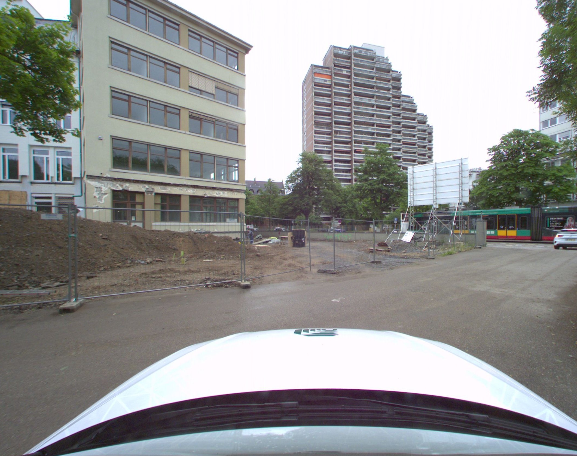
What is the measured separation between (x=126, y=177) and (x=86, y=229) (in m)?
12.5

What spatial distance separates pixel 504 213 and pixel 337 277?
83.6 ft

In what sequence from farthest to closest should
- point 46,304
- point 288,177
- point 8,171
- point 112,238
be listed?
point 288,177, point 8,171, point 112,238, point 46,304

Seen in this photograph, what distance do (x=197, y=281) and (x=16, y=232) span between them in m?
6.72

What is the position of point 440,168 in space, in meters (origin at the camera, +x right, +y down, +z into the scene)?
(12.64, -4.91, 20.86)

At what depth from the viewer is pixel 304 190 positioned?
132ft

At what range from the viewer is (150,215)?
78.2ft

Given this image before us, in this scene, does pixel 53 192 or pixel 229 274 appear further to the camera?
pixel 53 192

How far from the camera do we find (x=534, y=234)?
22491mm

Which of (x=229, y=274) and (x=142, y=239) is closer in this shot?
(x=229, y=274)

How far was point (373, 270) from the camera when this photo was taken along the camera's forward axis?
9.87 metres

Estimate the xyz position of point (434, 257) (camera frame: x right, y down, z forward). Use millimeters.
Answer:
(7563, 1531, 13008)

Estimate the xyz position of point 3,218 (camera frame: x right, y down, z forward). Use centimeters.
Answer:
(-962, -32, 992)

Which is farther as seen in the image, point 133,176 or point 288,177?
point 288,177

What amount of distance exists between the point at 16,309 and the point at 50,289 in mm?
1963

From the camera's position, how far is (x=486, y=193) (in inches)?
1394

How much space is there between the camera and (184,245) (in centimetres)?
1517

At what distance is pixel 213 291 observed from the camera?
6900 millimetres

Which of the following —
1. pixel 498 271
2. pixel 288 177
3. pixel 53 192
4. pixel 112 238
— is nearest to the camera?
pixel 498 271

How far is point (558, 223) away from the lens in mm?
21818

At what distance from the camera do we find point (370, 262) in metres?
12.0

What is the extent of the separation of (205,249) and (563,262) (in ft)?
55.7

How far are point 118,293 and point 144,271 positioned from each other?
339 cm
